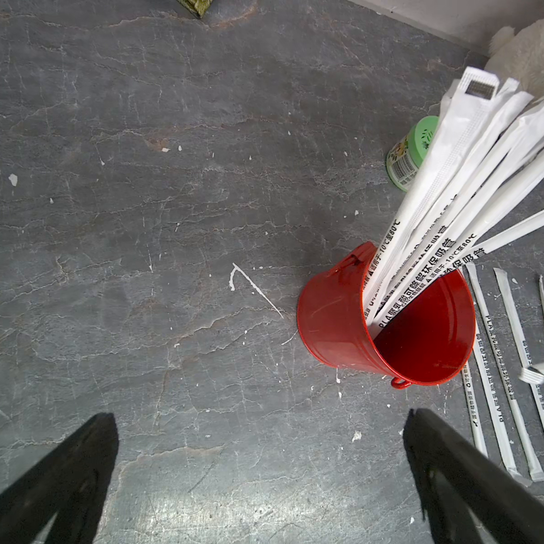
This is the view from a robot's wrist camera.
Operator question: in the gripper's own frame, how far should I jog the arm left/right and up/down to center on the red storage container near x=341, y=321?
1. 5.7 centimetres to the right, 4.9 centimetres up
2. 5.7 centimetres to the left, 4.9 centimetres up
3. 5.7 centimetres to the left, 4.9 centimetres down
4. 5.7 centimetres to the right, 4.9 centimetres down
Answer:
4
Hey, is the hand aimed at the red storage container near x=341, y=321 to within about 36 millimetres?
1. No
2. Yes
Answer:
1
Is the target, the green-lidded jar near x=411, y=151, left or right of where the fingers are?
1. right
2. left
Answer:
1
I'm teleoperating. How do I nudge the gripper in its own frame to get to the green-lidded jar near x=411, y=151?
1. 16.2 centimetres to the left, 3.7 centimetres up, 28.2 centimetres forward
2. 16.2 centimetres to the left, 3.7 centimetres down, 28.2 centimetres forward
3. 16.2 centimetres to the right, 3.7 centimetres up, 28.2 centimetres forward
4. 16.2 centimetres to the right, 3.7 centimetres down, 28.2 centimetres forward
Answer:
3
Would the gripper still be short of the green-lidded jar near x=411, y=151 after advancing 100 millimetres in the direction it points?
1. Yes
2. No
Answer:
1
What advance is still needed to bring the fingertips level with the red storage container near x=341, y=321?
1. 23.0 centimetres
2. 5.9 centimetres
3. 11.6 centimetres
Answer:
3
